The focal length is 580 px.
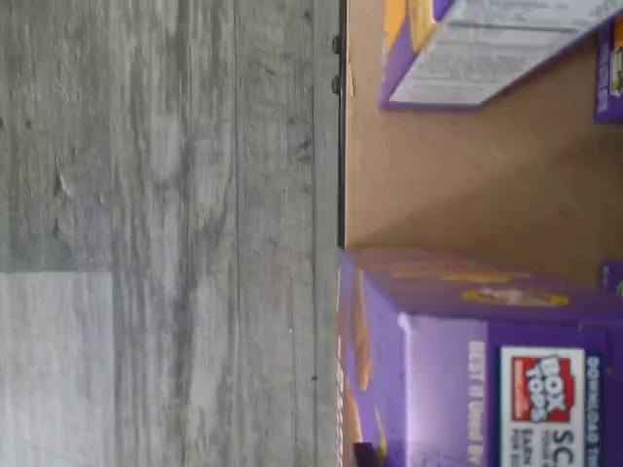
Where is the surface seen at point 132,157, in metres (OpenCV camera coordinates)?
(-0.113, -0.053, 0.357)

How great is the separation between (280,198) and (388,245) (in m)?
0.093

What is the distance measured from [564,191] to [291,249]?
15.8 cm

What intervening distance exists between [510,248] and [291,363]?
15.2 centimetres

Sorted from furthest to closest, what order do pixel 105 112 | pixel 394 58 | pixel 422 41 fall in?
pixel 105 112 → pixel 394 58 → pixel 422 41

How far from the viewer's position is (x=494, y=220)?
11.52 inches

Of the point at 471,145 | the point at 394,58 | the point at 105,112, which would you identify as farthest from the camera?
the point at 105,112

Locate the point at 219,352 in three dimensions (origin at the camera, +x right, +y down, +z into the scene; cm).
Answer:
(-6.2, 6.7, 36.4)

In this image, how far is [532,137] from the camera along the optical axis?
0.290m

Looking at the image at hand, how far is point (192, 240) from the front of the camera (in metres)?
0.360

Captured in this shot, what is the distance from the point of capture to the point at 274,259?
1.189 ft

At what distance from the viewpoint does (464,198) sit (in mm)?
292

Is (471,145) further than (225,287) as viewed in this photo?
No

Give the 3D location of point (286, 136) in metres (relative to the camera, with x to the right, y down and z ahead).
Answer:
(-0.020, -0.066, 0.359)

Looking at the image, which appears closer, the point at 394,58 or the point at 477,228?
the point at 394,58

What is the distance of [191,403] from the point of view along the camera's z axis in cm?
36.5

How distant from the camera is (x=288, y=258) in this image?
1.190ft

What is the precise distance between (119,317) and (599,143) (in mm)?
285

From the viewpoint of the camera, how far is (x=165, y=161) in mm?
357

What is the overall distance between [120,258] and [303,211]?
11.5 cm

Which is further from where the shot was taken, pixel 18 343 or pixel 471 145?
pixel 18 343

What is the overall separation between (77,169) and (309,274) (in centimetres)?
15.4

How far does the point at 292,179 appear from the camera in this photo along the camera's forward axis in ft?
1.182
